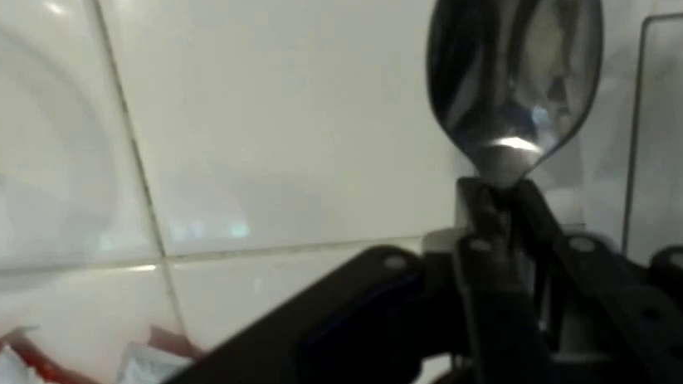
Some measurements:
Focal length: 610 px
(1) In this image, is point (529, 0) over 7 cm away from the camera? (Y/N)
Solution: Y
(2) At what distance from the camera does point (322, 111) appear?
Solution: 19.3 cm
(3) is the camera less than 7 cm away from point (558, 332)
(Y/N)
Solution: N
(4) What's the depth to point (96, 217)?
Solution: 21.6 cm
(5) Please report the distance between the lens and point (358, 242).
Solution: 21.4 cm
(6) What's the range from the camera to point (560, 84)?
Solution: 15.6 cm
